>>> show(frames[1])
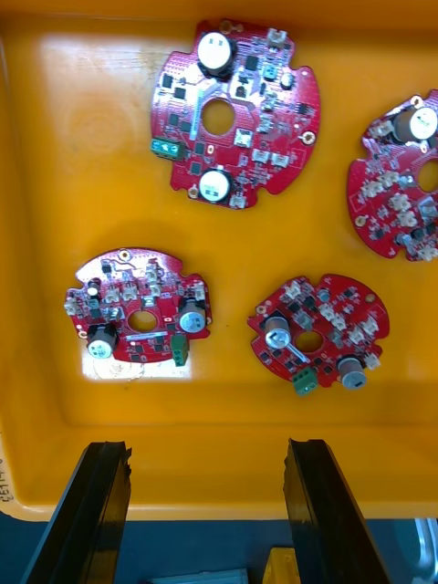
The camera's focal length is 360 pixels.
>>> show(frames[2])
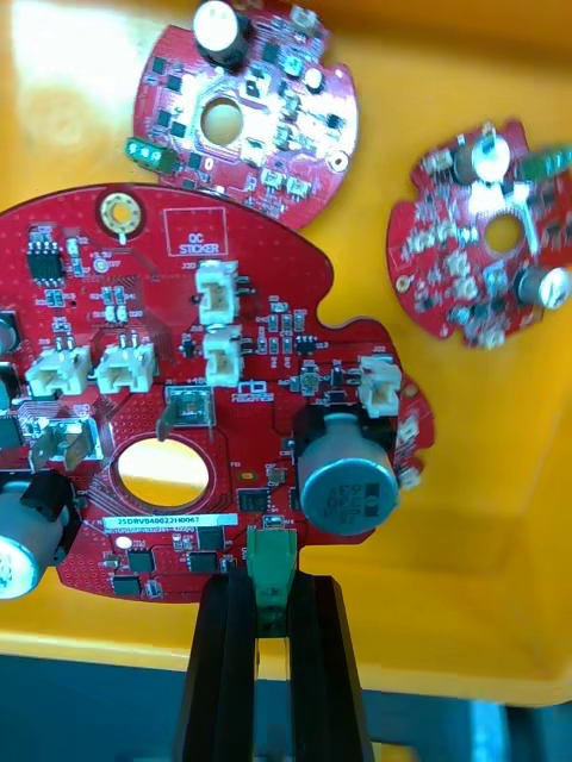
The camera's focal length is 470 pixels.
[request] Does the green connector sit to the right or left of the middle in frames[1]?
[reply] Right
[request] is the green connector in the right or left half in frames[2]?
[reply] Right
